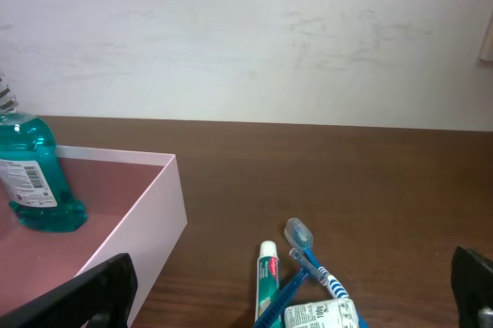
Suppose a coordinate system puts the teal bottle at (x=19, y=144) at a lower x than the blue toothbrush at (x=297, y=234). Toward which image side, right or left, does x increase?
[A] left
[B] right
[B]
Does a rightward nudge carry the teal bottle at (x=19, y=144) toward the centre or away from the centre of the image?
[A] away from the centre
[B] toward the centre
[B]
